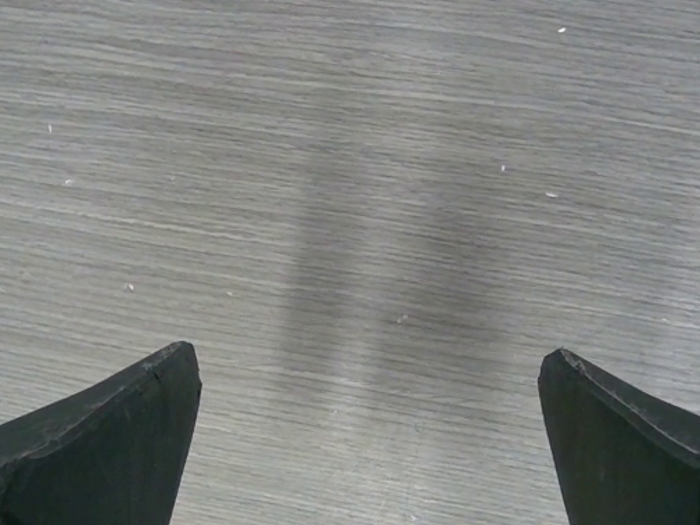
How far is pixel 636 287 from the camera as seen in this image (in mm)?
225

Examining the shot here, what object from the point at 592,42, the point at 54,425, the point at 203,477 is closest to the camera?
the point at 54,425

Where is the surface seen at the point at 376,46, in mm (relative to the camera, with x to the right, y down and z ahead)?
(11, -87, 246)

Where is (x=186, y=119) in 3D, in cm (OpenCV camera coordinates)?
(-6.8, -6.0, 25.9)

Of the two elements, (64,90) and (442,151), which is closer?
(442,151)

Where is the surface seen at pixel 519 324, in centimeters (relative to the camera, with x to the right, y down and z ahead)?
(6.7, 2.5, 23.3)

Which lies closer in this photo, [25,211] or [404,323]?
[404,323]

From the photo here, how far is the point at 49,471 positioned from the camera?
83 mm

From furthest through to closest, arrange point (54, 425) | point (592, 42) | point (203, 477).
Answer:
1. point (203, 477)
2. point (592, 42)
3. point (54, 425)

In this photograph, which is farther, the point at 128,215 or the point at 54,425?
the point at 128,215

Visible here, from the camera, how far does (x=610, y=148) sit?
228mm

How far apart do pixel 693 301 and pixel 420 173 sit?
116mm

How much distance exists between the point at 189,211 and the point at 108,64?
0.240 feet

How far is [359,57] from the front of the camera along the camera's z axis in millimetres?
247

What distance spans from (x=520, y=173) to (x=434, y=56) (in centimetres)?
5.8

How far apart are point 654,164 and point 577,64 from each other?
0.161ft

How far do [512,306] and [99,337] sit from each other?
6.91 inches

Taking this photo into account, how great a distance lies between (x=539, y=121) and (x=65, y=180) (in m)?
0.201

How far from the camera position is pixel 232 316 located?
25.3cm

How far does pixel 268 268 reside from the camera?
251 millimetres

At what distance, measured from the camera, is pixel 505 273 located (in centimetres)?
23.4

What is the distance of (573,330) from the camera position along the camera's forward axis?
0.751ft

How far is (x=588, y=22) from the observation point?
0.759ft
